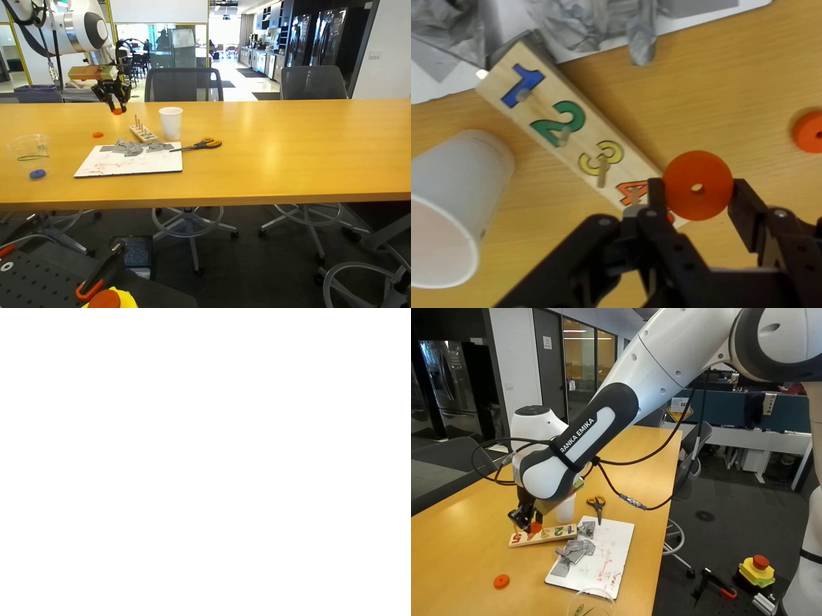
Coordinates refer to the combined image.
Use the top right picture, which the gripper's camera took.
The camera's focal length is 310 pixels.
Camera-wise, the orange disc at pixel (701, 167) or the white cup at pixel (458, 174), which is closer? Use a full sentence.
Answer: Comparing the orange disc at pixel (701, 167) with the white cup at pixel (458, 174), the nearer to the camera is the orange disc.
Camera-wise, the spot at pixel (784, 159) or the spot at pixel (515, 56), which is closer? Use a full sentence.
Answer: Comparing the spot at pixel (784, 159) with the spot at pixel (515, 56), the nearer to the camera is the spot at pixel (515, 56).
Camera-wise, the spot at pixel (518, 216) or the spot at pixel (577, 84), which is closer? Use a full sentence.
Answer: Comparing the spot at pixel (518, 216) with the spot at pixel (577, 84), the nearer to the camera is the spot at pixel (577, 84).
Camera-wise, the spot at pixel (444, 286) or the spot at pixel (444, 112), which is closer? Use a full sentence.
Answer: Comparing the spot at pixel (444, 286) with the spot at pixel (444, 112), the nearer to the camera is the spot at pixel (444, 286).
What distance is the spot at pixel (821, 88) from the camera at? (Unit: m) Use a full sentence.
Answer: Looking through the camera, the spot at pixel (821, 88) is about 0.233 m away.
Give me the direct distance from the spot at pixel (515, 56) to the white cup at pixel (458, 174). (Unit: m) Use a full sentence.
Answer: The distance separating the spot at pixel (515, 56) and the white cup at pixel (458, 174) is roughly 0.091 m.
